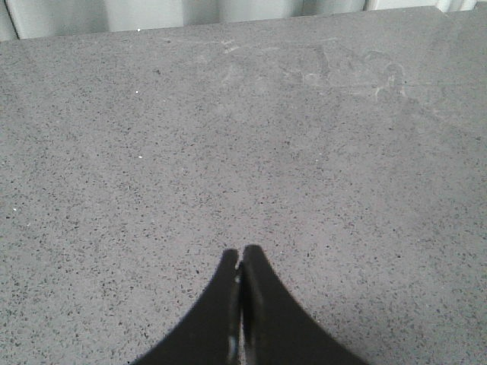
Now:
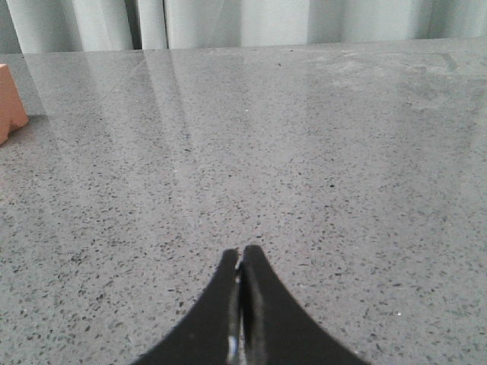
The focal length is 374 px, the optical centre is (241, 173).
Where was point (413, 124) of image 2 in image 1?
[291, 178]
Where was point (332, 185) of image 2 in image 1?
hidden
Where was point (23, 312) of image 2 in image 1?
out of view
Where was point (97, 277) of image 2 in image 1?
out of view
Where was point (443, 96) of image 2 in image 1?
[315, 128]
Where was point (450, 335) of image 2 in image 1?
out of view
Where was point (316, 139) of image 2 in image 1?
[207, 214]
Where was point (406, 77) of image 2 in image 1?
[284, 95]
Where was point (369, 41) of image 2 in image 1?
[248, 20]
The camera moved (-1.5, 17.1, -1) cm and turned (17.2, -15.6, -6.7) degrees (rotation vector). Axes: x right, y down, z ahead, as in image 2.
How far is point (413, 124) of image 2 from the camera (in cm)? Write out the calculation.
Same point in image 1: (291, 178)
Lens distortion: small
Corrected for the turn = (291, 178) rotated by (-17.2, 15.6, 6.7) degrees = (400, 313)
Disparity in y = 313 - 124 = 189 px
Pixels from centre = 313 - 173 = 140 px
Depth = (focal length * move down - pixels from centre * move ahead) / disparity = (374 * 17.1 - 140 * (-1)) / 189 = (6395.4 - (-140)) / 189 = 6535.4 / 189 = 34.6 cm
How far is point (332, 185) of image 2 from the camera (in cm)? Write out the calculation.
Same point in image 1: hidden, so can't triangulate
Depth ≈ 26.6 cm
